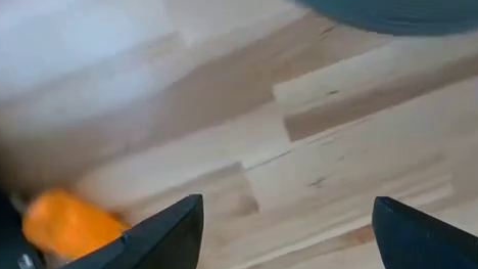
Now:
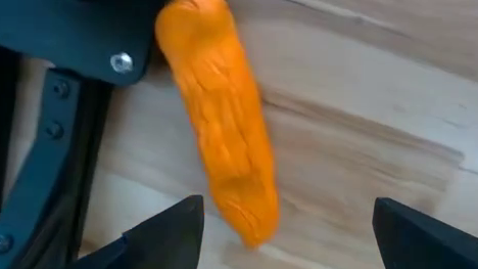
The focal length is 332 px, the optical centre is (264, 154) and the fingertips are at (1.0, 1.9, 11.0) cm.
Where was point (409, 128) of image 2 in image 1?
[202, 173]
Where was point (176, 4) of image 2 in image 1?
[26, 219]
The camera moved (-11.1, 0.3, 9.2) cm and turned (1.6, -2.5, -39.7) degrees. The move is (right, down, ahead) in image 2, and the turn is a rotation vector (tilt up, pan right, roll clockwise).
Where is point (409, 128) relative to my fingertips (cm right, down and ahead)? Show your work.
Same point in image 1: (202, 173)
Lens distortion: small
Corrected for the turn = (202, 173) rotated by (-1.6, 2.5, 39.7) degrees = (215, 143)
Disparity in x = 215 - 409 = -194 px
Pixels from centre = 215 - 264 = -49 px
Depth = (focal length · move right - pixels from centre · move ahead) / disparity = (332 · (-11.1) - (-49) · 9.2) / (-194) = (-3685.2 - (-450.8)) / (-194) = -3234.4 / (-194) = 16.7 cm
Right of the camera = (x - centre x) · depth / focal length = (409 - 264) · 16.7 / 332 = 7.3 cm
Down from the camera = (y - centre y) · depth / focal length = (128 - 154) · 16.7 / 332 = -1.3 cm
Offset = (right, down, depth) - fingertips = (7.3, -1.3, 16.7) - (1.0, 1.9, 11.0) = (6.3, -3.2, 5.7) cm
If I closed now, would that point be between the fingertips? no
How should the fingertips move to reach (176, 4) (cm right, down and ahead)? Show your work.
Same point in image 1: (26, 219)
Lens distortion: small
Corrected for the turn = (26, 219) rotated by (-1.6, 2.5, 39.7) degrees = (56, 68)
Disparity in x = 56 - 176 = -120 px
Pixels from centre = 56 - 264 = -208 px
Depth = (focal length · move right - pixels from centre · move ahead) / disparity = (332 · (-11.1) - (-208) · 9.2) / (-120) = (-3685.2 - (-1913.6)) / (-120) = -1771.6 / (-120) = 14.8 cm
Right of the camera = (x - centre x) · depth / focal length = (176 - 264) · 14.8 / 332 = -3.9 cm
Down from the camera = (y - centre y) · depth / focal length = (4 - 154) · 14.8 / 332 = -6.7 cm
Offset = (right, down, depth) - fingertips = (-3.9, -6.7, 14.8) - (1.0, 1.9, 11.0) = (-4.9, -8.6, 3.8) cm
If I closed now, would that point be between the fingertips? no
